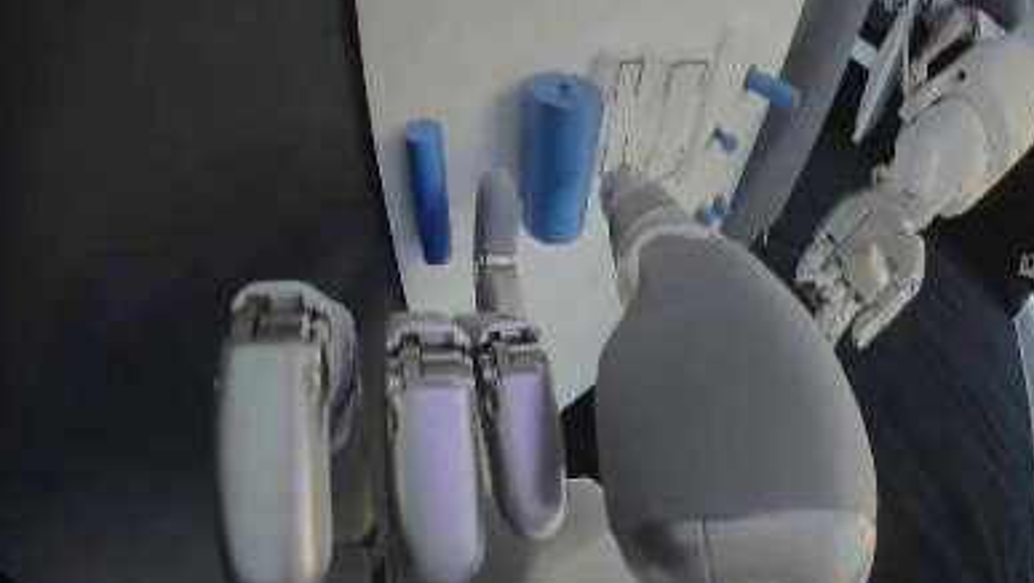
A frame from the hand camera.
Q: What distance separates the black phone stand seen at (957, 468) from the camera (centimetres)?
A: The camera can't see the black phone stand from here.
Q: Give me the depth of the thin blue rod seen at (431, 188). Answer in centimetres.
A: It's about 12.3 cm away.
